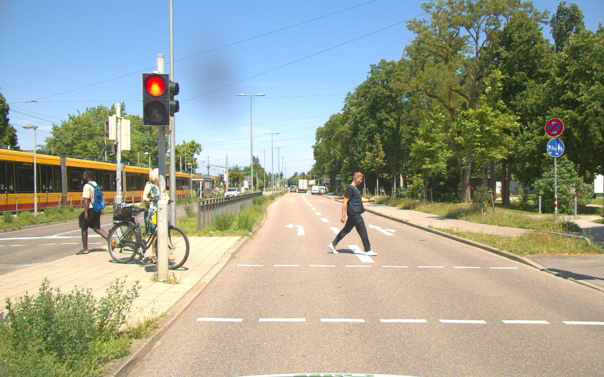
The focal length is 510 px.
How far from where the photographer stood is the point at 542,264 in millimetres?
9979

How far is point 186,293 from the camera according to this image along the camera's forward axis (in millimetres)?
6957

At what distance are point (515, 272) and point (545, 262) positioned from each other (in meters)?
1.26

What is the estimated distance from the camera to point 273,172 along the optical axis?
70508mm

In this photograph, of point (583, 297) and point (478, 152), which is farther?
point (478, 152)

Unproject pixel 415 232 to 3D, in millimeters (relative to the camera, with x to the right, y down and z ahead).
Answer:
(3696, 1530, 17344)

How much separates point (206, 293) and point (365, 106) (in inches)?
2149

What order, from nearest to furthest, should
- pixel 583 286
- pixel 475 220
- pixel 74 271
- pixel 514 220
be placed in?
1. pixel 583 286
2. pixel 74 271
3. pixel 514 220
4. pixel 475 220

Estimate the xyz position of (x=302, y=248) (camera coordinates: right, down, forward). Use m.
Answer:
(-0.12, 1.48, 12.61)

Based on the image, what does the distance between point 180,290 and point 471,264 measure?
5.85 meters

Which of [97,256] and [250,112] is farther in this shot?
[250,112]

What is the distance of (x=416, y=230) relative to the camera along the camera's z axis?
1807cm

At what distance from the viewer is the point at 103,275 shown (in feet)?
26.3

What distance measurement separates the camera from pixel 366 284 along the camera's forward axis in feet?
26.0

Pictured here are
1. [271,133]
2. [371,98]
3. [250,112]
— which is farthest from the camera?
[271,133]

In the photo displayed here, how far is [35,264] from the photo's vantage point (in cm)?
1049

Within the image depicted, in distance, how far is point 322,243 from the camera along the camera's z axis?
44.6 ft

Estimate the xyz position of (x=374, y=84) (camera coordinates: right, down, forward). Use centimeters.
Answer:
(827, -1170, 6193)

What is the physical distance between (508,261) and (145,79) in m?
7.91

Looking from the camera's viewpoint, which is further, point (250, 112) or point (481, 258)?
point (250, 112)

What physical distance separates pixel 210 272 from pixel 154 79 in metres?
3.20

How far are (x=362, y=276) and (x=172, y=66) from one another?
974cm

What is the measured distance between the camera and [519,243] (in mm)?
11651
